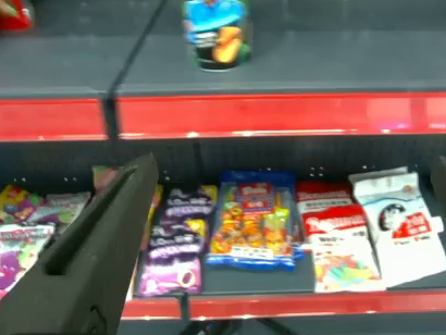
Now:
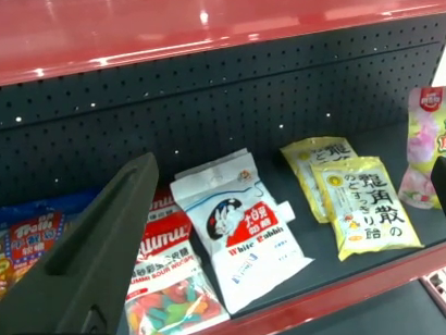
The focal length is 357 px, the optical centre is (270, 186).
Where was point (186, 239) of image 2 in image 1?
[363, 225]
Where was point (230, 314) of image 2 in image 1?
[386, 287]
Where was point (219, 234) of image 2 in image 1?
[386, 227]
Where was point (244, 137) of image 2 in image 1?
[408, 158]
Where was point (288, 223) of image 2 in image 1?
[438, 233]
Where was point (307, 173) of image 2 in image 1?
out of view
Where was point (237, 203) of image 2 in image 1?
[402, 209]
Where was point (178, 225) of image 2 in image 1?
[357, 214]
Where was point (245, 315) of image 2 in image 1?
[396, 291]
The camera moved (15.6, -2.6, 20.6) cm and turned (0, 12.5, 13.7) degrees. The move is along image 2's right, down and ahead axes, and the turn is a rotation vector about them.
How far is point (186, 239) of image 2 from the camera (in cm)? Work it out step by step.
Same point in image 1: (363, 225)
Lens distortion: small
Without the rotation = (363, 225) rotated by (0, -12.5, -13.7) degrees = (290, 210)
Disparity in x = 290 − 186 = 104 px
Pixels from centre = 290 − 270 = 20 px
Depth = (focal length × move right − pixels from centre × move ahead) / disparity = (357 × 15.6 − 20 × 20.6) / 104 = (5569.2 − 412) / 104 = 5157.2 / 104 = 49.6 cm
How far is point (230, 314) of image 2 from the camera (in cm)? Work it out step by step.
Same point in image 1: (386, 287)
Lens distortion: small
Without the rotation = (386, 287) rotated by (0, -12.5, -13.7) degrees = (324, 262)
Disparity in x = 324 − 230 = 94 px
Pixels from centre = 324 − 270 = 54 px
Depth = (focal length × move right − pixels from centre × move ahead) / disparity = (357 × 15.6 − 54 × 20.6) / 94 = (5569.2 − 1112.4) / 94 = 4456.8 / 94 = 47.4 cm
